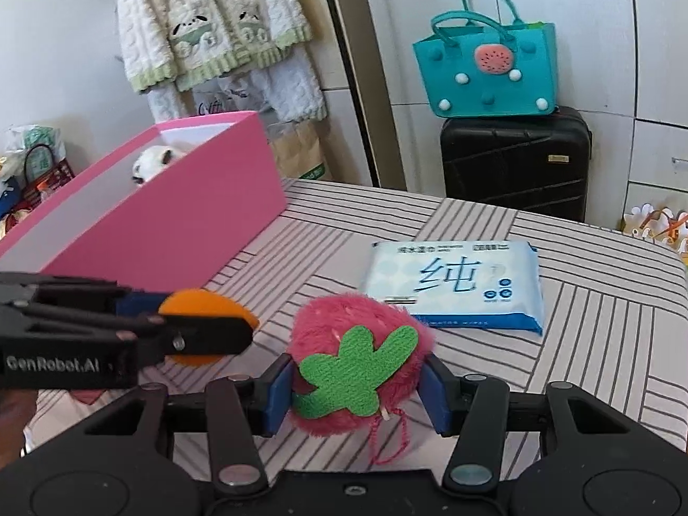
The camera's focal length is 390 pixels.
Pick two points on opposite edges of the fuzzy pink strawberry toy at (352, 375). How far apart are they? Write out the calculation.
Actual size ≈ 5.3 cm
Opposite edges: (338, 434), (372, 299)
Size in pixels = sqrt((372 - 338)^2 + (434 - 299)^2) = 139 px
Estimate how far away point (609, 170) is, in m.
0.876
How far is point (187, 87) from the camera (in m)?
0.919
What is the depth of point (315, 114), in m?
1.283
